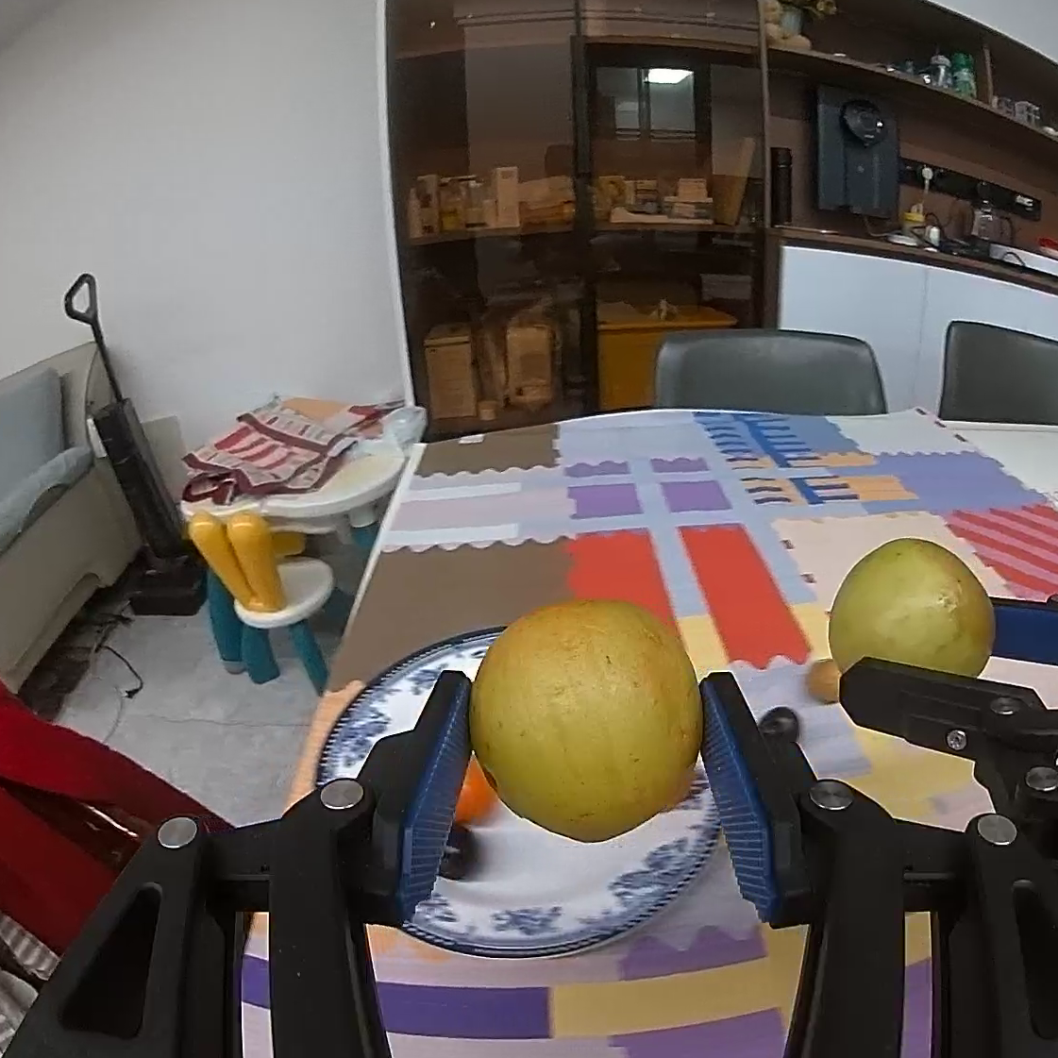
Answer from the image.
The blue-patterned white plate at pixel [542, 895] lies at a distance from the yellow-orange round fruit at pixel [583, 695] of about 18.3 cm.
To fit around the yellow-orange round fruit at pixel [583, 695], the fingers should spread 4.5 cm.
Between the yellow-orange round fruit at pixel [583, 695] and the blue-patterned white plate, the nearer to the camera turns out to be the yellow-orange round fruit.
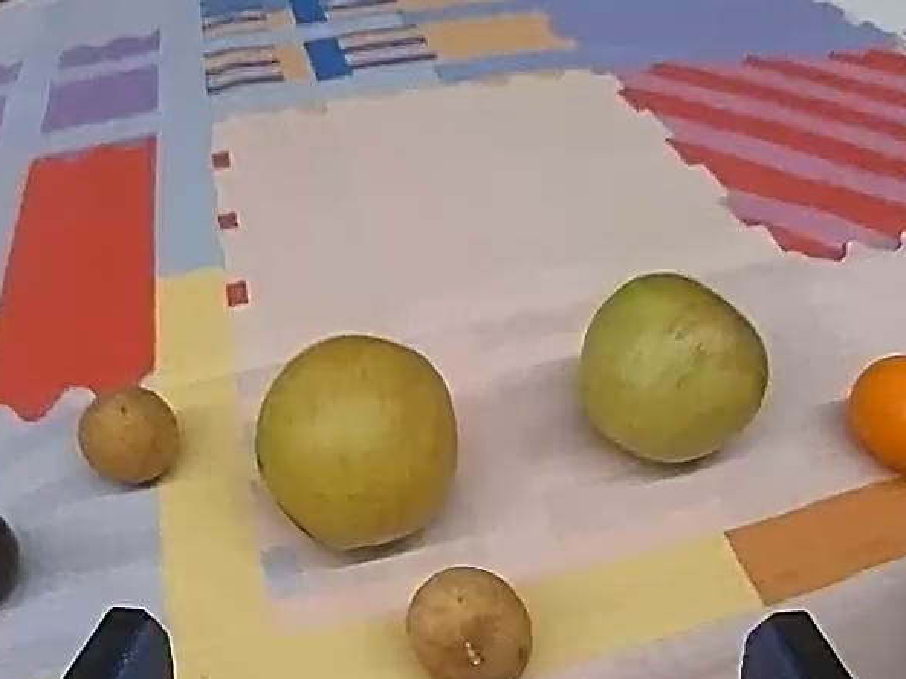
To fit around the small brown fruit at pixel [471, 633], the fingers should spread 2.8 cm.
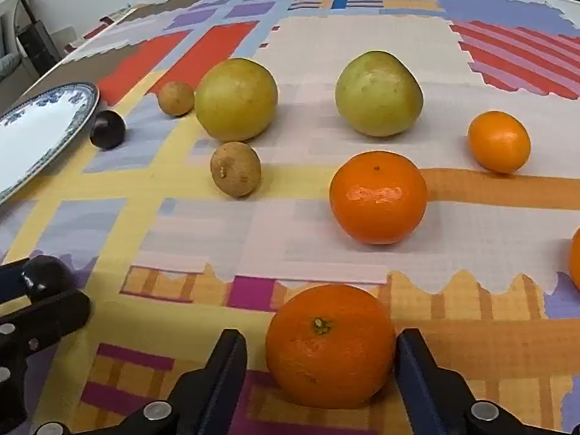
To fit around the large orange at pixel [330, 341], the fingers should spread 3.9 cm.
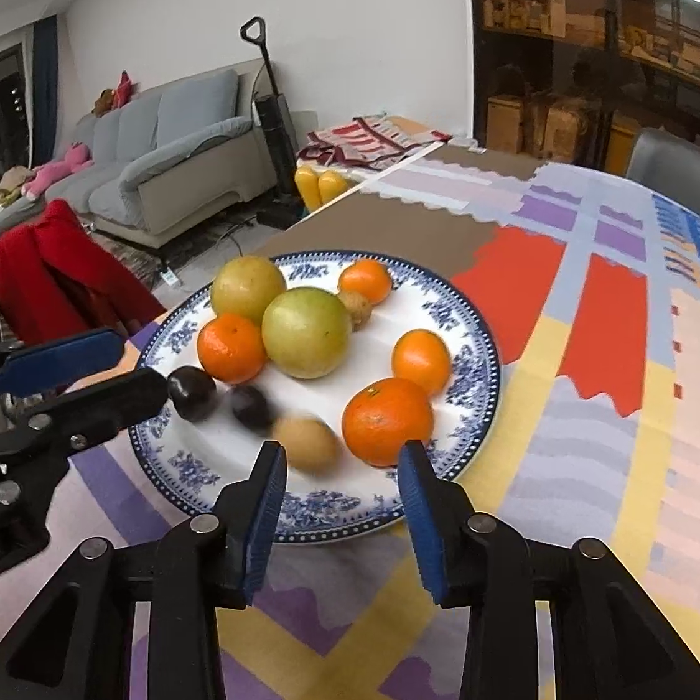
To fit around the yellow-green fruit at pixel [306, 328], the fingers should spread 4.7 cm.
